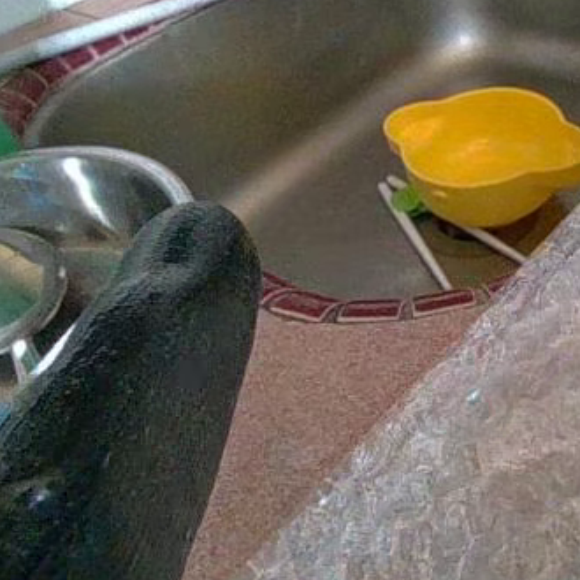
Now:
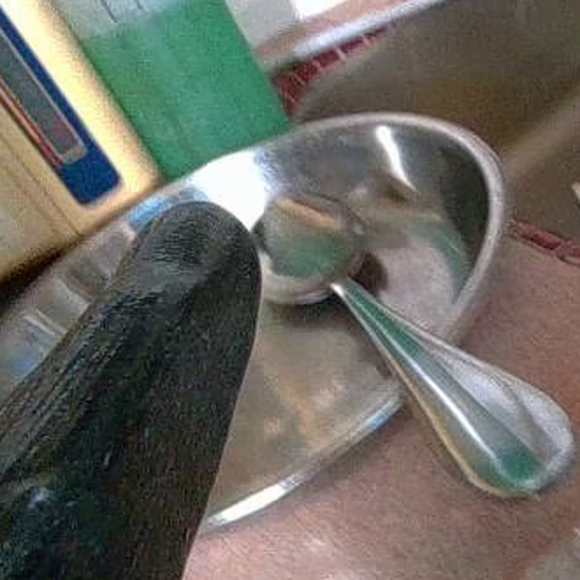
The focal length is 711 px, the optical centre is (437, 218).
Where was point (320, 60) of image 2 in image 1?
[69, 59]
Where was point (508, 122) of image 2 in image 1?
[285, 127]
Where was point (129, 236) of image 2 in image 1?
out of view
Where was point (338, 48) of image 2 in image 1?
[90, 46]
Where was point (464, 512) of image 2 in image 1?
out of view
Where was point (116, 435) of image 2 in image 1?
on the gripper
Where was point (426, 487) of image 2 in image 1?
hidden
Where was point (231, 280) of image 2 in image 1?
on the gripper
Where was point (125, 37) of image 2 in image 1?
out of view
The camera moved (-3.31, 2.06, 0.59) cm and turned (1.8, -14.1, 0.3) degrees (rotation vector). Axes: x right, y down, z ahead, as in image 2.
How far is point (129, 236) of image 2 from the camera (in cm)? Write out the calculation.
Match in image 1: out of view, so can't triangulate
Estimated depth ≈ 24.6 cm
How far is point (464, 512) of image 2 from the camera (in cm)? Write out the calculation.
Match in image 1: out of view, so can't triangulate
Estimated depth ≈ 15.0 cm
